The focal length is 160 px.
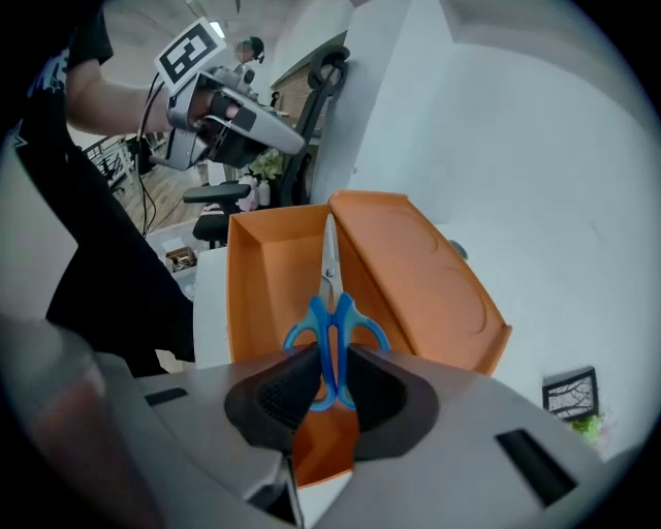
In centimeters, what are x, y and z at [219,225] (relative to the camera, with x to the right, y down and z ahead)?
(-60.2, -21.1, 71.9)

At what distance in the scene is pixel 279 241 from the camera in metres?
0.231

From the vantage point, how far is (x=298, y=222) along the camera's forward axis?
0.218 meters

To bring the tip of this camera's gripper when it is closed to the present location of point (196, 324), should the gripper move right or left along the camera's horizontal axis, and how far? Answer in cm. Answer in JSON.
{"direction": "left", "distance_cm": 16.3}

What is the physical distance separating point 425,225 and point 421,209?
445mm

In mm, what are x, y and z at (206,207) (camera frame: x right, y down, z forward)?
(-774, -357, 776)

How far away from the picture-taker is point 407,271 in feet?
0.548

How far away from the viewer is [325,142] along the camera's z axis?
701 mm

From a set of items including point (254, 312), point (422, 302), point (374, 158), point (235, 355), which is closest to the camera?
point (235, 355)

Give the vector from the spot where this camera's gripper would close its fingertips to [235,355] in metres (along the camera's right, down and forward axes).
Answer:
(-0.078, 0.028, 0.008)

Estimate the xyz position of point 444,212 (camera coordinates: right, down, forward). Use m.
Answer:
(0.411, -0.192, 0.480)

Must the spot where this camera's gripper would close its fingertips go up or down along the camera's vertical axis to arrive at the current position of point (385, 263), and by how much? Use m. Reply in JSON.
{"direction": "up", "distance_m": 0.054}

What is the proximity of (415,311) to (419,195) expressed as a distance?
0.598 meters

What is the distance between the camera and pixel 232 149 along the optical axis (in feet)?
0.473

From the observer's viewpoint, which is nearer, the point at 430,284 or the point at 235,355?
the point at 235,355

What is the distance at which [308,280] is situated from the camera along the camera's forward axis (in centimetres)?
20.5

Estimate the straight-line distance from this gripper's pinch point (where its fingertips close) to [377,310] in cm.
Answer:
7.7

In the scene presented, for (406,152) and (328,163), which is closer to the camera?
(406,152)

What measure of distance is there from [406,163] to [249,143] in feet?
2.172

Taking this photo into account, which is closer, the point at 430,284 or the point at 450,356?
the point at 450,356

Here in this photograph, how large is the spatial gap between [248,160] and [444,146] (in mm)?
627

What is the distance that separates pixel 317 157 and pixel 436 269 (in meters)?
0.942

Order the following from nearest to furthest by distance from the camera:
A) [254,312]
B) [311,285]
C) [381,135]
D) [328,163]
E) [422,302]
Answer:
[422,302] → [254,312] → [311,285] → [381,135] → [328,163]

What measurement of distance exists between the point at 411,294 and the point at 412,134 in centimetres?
68.1

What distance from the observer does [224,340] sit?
0.154 meters

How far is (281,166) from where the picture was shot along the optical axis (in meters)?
0.844

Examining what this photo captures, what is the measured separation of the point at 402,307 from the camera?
142 millimetres
